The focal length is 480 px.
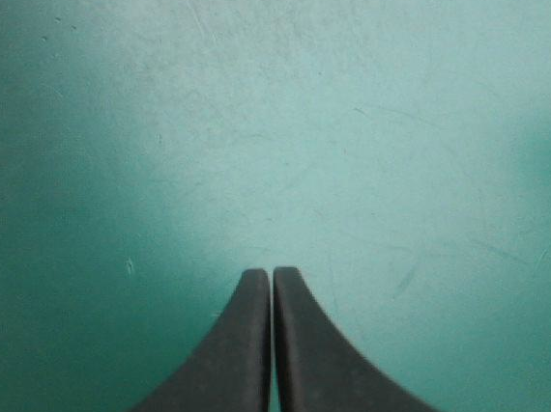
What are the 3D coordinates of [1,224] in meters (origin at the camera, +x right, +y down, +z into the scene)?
(-0.140, 0.009, 0.246)

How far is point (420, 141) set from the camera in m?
0.279

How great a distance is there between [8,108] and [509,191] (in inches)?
11.19

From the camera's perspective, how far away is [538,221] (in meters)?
0.277

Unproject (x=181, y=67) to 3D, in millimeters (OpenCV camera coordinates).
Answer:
(-55, -81, 273)

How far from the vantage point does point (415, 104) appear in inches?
11.15

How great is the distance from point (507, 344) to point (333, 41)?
0.195 metres

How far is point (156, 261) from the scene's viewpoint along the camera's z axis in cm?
25.0

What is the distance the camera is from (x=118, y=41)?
272 mm

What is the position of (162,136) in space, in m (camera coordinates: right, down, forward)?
(-0.063, -0.039, 0.264)

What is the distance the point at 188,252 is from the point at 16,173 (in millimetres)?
100

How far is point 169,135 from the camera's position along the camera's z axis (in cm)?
26.4

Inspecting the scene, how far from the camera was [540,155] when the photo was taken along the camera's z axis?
28.5cm

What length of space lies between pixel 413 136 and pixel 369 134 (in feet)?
0.084

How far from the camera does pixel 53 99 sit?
0.262 m

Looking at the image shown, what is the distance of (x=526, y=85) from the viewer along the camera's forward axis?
0.964 ft

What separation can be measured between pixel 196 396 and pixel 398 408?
0.089 feet

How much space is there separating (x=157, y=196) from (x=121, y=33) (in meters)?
0.100
